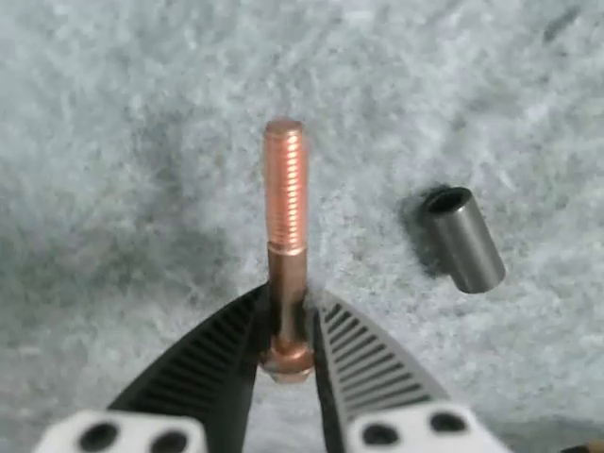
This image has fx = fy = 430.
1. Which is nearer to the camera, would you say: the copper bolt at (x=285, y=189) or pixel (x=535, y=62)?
It looks like the copper bolt at (x=285, y=189) is nearer.
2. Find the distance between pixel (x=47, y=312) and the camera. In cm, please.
Its depth is about 15.5cm.
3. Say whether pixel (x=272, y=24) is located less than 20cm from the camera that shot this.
yes
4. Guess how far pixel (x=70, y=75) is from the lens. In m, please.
Around 0.120m.
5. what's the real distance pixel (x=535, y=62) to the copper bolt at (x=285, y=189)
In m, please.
~0.085m
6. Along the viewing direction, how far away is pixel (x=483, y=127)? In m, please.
Roughly 0.132m.
